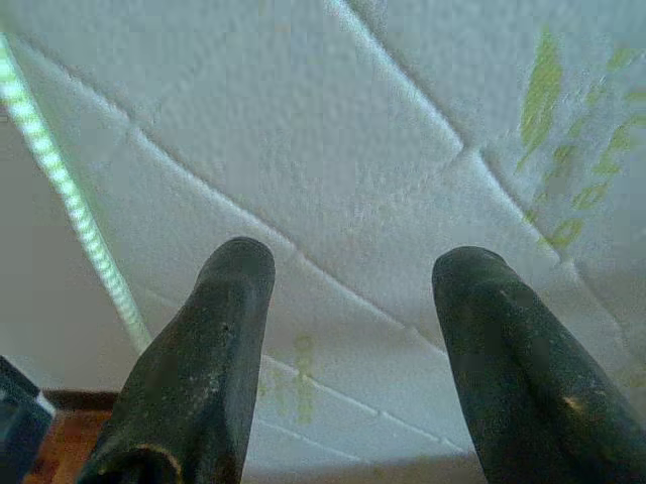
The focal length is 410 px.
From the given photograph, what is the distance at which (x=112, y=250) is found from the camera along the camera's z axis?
8.36 inches

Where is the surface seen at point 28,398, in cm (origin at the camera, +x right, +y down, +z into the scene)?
(-53.3, 27.6, 69.9)

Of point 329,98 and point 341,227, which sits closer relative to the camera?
point 329,98

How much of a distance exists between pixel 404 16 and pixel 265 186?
0.287 feet

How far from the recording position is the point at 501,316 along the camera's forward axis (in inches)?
2.77

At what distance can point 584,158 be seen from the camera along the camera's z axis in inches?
6.63

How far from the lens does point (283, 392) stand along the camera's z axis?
0.339m

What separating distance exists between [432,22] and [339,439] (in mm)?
407

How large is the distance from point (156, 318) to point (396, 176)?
0.181 meters

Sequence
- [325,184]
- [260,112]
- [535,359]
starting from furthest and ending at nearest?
[325,184], [260,112], [535,359]

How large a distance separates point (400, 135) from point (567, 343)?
115mm

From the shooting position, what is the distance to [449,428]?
1.304 ft

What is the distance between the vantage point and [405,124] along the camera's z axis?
15.8cm

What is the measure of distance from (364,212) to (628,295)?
0.567 ft

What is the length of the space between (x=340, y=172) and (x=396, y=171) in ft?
0.078

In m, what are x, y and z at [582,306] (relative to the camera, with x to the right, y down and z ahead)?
(0.153, 0.039, 0.245)

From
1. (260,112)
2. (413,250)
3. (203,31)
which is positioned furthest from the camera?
(413,250)

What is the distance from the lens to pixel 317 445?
0.440 meters

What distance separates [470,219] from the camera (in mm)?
194

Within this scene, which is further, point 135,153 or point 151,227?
point 151,227

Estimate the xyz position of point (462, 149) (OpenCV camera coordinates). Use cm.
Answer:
(5.4, -3.8, 16.6)

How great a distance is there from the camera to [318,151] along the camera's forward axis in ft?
0.550

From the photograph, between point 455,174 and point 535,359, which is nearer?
point 535,359
